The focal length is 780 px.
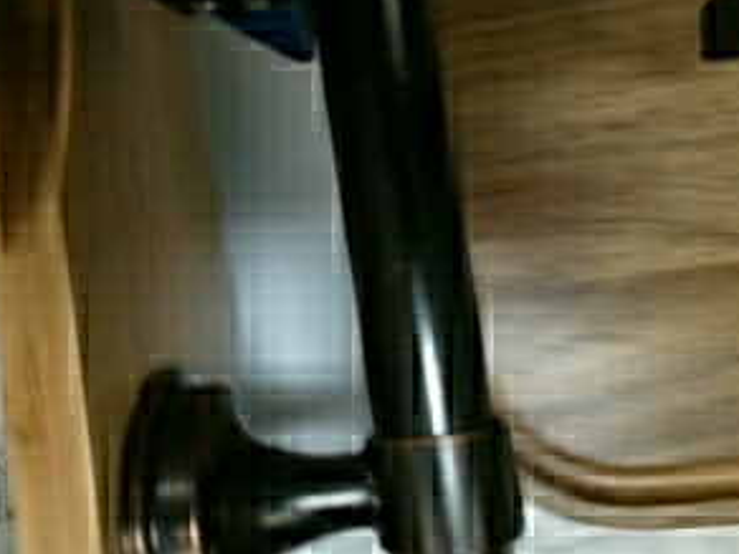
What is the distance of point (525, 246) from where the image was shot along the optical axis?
0.203 m

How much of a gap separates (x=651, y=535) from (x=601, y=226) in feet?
0.279

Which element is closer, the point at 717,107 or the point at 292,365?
the point at 717,107

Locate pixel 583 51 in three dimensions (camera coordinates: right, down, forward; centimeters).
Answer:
(5.5, -5.8, 20.3)

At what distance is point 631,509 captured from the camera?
0.199 m

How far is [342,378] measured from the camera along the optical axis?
22.0 centimetres

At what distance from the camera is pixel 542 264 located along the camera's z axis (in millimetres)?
203

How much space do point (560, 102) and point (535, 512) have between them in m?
0.111

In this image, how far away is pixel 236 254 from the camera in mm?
223

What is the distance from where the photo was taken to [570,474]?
0.201 meters

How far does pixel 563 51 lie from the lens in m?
0.204

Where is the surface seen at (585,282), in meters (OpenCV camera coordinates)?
(0.055, 0.001, 0.202)

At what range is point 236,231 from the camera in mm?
223

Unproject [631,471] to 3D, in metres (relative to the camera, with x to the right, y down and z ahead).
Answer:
(0.066, 0.049, 0.200)

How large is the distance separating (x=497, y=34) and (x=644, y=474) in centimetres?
11.9

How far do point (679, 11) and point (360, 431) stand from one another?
0.457ft

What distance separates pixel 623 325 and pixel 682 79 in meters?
0.064

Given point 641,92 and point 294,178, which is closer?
point 641,92

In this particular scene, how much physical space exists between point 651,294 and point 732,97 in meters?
0.054

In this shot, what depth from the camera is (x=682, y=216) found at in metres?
0.200
